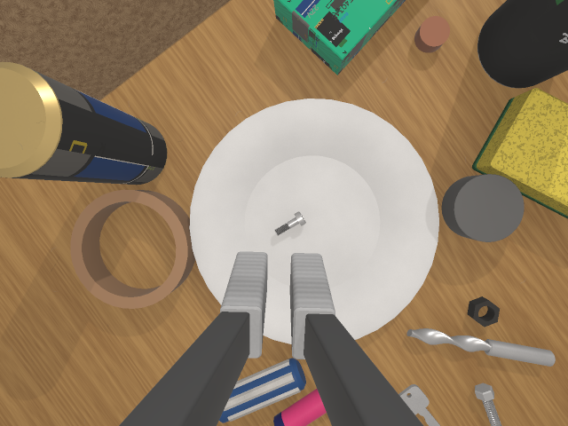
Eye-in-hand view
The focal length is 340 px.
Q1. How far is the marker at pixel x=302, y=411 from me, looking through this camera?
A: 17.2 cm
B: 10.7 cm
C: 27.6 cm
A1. C

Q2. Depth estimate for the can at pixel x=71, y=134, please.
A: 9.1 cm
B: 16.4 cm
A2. B

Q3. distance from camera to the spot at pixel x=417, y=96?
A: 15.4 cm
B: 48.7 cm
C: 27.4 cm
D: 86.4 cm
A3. C

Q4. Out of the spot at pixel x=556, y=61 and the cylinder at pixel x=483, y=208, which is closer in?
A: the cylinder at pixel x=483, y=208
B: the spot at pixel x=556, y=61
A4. B

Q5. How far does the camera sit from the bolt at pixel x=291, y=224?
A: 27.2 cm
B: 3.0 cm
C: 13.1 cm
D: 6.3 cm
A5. A

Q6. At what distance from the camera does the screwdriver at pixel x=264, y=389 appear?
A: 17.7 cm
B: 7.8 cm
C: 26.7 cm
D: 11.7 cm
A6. C

